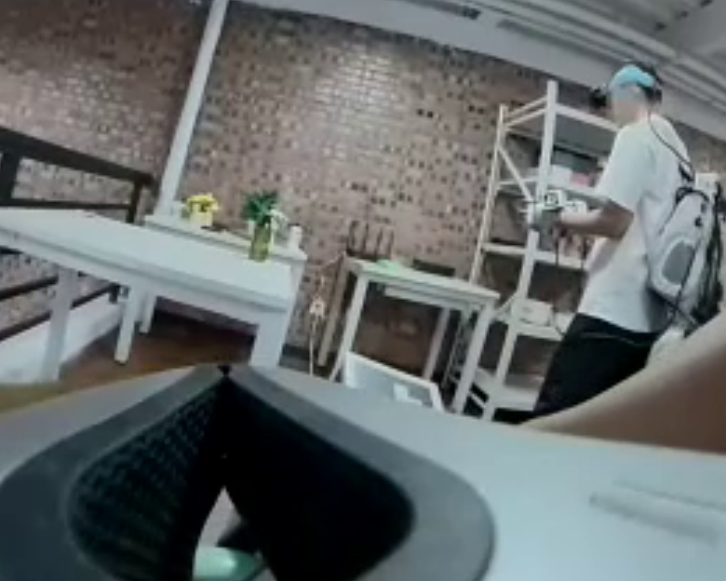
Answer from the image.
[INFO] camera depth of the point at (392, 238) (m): 2.92
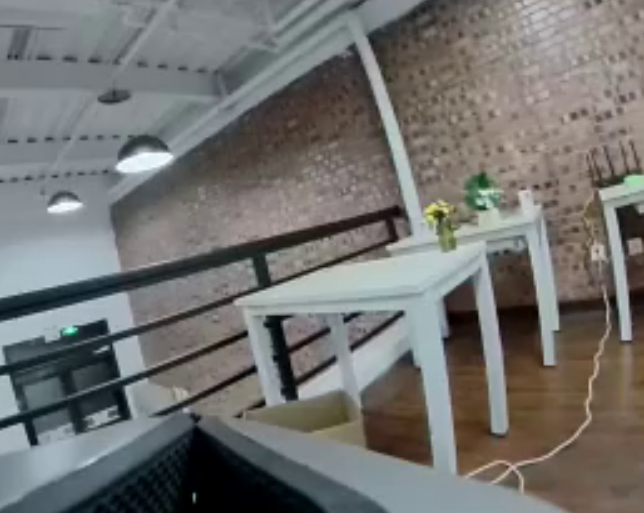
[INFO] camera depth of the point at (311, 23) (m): 2.74
